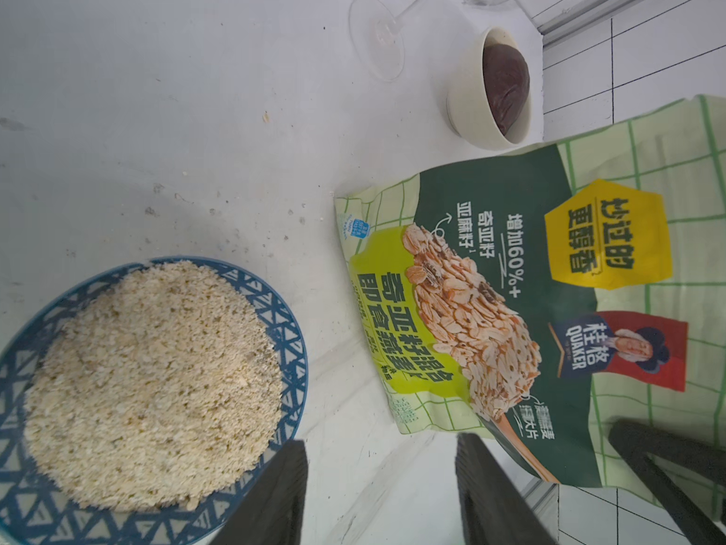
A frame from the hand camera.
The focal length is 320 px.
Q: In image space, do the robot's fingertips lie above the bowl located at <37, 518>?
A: Yes.
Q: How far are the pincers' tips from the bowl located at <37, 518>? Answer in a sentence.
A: From the fingertips, the distance to the bowl located at <37, 518> comes to 12.0 cm.
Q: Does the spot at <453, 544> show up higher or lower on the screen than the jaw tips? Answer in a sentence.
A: In the picture, the spot at <453, 544> appears lower than the jaw tips.
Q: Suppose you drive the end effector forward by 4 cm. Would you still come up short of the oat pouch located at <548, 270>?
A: Yes
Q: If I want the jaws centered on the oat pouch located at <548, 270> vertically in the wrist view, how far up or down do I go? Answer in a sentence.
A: Aligning the fingers with the oat pouch located at <548, 270>, as seen in the wrist camera, takes a vertical move of 2.1 cm up.
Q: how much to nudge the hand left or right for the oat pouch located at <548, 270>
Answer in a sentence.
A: For the fingers to line up with the oat pouch located at <548, 270>, the hand should shift 8.7 cm to the right.
